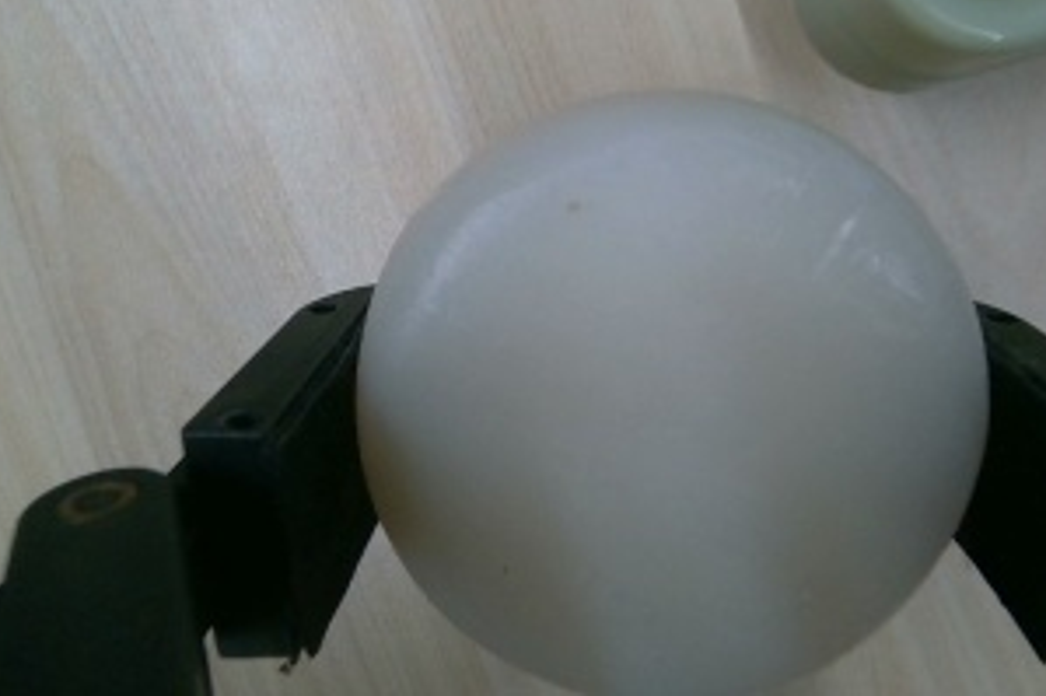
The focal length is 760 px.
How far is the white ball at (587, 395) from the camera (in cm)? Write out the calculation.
True size ~ 6.1 cm
Edge pixels: (362, 395), (984, 395)
Size in the image = 984 - 362 = 622 px
Distance from the camera = focal length * true size / size in the image = 760 * 6.1 / 622 = 7.5 cm
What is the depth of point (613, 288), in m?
0.07
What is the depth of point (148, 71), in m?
0.14
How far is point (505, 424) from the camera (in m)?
0.07
